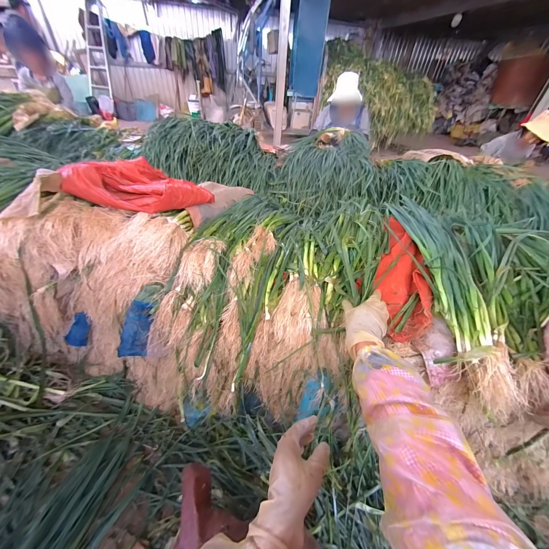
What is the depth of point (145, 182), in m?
0.75
